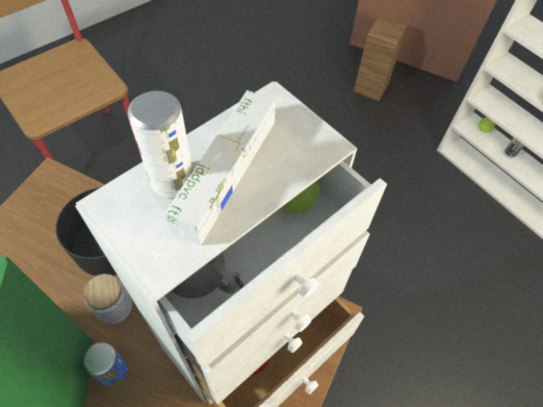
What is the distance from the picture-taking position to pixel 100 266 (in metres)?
1.16

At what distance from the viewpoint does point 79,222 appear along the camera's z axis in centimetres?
126.3

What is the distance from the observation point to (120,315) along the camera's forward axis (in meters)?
1.12

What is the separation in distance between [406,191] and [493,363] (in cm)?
83.9

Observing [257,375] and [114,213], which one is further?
[257,375]

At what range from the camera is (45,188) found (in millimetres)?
1342

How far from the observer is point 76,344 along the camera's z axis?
1.00m

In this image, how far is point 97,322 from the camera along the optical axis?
3.767ft

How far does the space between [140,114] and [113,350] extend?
26.99 inches

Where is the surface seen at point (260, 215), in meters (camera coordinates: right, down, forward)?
(-0.013, 0.014, 0.573)

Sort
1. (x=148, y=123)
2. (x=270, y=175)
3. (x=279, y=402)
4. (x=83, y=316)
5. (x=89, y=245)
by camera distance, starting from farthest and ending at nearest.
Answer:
(x=89, y=245), (x=83, y=316), (x=279, y=402), (x=270, y=175), (x=148, y=123)

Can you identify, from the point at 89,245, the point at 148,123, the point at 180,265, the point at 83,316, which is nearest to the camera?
the point at 148,123

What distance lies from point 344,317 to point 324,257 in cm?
36.8

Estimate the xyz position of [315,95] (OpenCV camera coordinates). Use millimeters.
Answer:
(240, -589, 2614)

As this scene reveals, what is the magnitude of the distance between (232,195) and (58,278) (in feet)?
2.66

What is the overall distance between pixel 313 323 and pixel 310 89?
1849 millimetres

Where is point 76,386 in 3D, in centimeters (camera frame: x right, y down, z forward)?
(-40.9, 38.3, 100.0)

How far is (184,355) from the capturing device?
73.4 cm

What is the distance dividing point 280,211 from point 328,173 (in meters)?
0.09

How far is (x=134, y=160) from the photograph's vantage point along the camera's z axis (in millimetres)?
2348

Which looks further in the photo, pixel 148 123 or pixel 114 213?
pixel 114 213

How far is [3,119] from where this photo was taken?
2460 millimetres

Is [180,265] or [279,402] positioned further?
[279,402]
